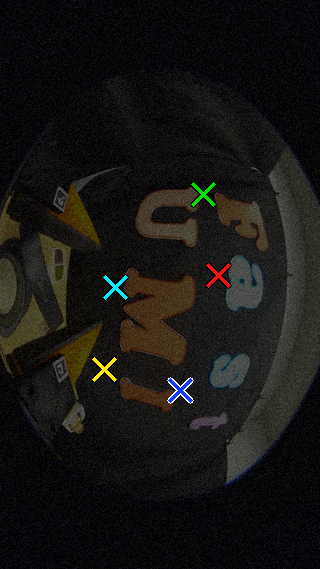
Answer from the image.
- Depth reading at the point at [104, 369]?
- 0.592m.
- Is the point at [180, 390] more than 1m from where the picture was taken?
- No
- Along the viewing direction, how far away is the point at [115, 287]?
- Looks like 0.607m.
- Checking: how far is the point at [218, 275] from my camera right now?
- That's 0.545m.
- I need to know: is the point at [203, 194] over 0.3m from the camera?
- Yes
